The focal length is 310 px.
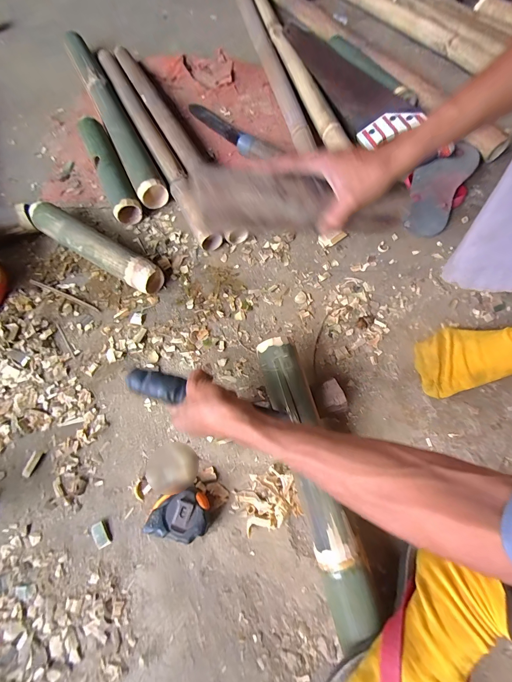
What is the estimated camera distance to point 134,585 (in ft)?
1.173

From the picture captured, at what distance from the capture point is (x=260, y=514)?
38.2 cm

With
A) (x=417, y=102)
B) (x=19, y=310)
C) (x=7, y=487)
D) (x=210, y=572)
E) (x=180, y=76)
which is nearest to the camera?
(x=210, y=572)

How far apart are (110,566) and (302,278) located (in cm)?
47.5

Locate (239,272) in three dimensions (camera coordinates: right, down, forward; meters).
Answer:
(-0.028, -0.118, 0.525)

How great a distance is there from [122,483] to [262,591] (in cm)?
21.6

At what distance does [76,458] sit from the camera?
41.3cm

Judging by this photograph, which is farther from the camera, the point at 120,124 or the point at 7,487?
the point at 120,124

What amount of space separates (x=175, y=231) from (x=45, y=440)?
0.390m

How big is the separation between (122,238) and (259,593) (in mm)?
581

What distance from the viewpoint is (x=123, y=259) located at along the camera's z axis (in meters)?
0.480

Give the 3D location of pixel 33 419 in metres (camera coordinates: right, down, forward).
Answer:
(-0.315, 0.110, 0.432)

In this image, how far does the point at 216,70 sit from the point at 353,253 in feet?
1.782

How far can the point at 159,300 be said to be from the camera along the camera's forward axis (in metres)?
0.510

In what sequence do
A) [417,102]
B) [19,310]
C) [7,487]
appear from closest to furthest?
1. [7,487]
2. [19,310]
3. [417,102]

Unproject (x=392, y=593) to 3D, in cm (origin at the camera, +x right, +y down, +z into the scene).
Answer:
(15.2, 28.2, 34.2)

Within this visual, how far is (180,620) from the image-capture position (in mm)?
344

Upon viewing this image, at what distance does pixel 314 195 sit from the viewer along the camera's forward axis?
35.0 centimetres

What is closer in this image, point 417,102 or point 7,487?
point 7,487

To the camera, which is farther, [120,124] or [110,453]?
[120,124]

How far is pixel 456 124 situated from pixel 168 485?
0.509 meters

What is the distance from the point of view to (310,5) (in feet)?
2.500

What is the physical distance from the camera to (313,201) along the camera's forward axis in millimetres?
352
